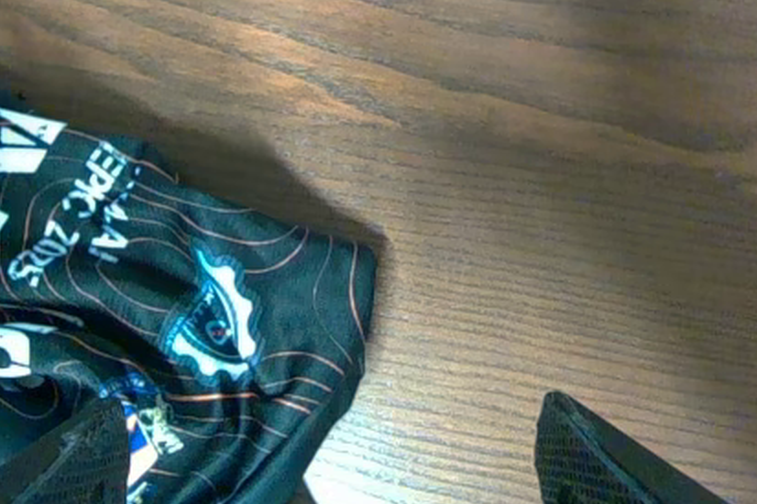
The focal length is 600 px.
Does aligning the hand with the fabric at [0, 277] involve moving right? (yes/no)
=> no
Is the fabric at [0, 277] still farther away than 50 millimeters along the line the tool tip is pointing? (yes/no)
=> yes
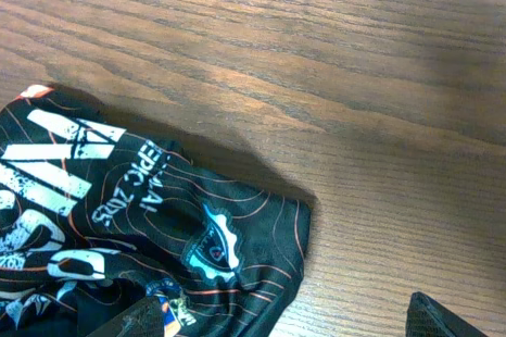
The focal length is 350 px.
Does aligning the hand with the fabric at [88, 224] involve moving right? (yes/no)
=> no
Is the fabric at [88, 224] still farther away than 260 millimeters along the line the tool tip is pointing? (yes/no)
=> no
